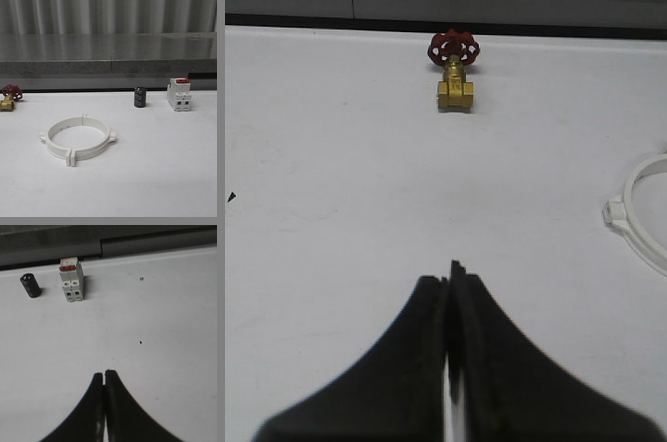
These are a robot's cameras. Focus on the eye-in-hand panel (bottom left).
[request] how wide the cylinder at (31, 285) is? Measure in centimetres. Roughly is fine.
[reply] roughly 3 cm
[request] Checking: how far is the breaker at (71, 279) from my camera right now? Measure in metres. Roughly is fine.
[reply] Close to 0.45 m.
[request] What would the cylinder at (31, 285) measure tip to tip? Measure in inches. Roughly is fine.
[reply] close to 2 in
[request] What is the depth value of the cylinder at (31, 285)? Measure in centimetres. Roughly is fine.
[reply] 48 cm or so.
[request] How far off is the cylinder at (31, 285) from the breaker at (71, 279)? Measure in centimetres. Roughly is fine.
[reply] About 9 cm.
